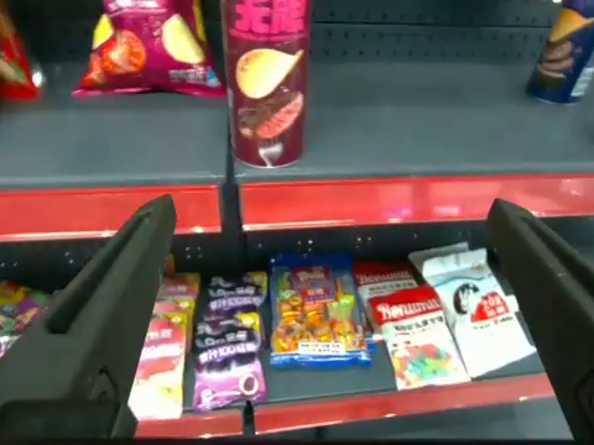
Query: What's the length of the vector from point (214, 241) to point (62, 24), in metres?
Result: ~0.404 m.
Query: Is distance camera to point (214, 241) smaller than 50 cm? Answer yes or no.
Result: No.
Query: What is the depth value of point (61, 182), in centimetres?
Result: ~32.2 cm.
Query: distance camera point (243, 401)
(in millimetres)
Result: ~589 mm.
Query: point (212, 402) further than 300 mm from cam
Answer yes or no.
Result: Yes.
